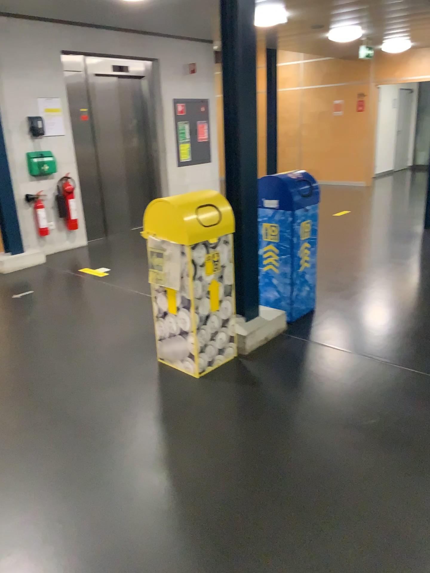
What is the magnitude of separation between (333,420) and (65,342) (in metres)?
1.96

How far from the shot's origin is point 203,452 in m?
2.20

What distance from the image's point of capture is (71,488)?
6.60 ft

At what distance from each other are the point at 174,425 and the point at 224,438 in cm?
27

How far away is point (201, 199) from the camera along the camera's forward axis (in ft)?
8.89

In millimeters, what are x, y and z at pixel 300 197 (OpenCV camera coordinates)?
(601, -581, 3326)

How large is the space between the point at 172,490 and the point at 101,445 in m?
0.48

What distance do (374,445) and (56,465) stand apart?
4.75 feet

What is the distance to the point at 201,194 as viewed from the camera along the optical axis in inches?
106

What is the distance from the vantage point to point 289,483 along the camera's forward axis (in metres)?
1.98

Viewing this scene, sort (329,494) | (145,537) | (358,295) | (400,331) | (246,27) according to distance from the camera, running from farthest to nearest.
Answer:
(358,295) → (400,331) → (246,27) → (329,494) → (145,537)

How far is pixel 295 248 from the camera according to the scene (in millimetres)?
3430

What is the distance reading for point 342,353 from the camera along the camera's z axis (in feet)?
9.97

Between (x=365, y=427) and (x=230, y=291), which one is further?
(x=230, y=291)

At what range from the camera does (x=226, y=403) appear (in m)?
2.58

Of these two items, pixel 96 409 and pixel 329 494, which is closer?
pixel 329 494

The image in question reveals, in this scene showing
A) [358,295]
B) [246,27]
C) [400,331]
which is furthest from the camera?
[358,295]

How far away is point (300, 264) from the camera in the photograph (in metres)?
3.39

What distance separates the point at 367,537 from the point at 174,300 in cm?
157

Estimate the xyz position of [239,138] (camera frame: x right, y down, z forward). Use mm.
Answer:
(161, -890, 2998)

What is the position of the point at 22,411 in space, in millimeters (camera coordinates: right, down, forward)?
(-1033, 710, 2570)

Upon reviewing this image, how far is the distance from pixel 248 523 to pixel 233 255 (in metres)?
1.73
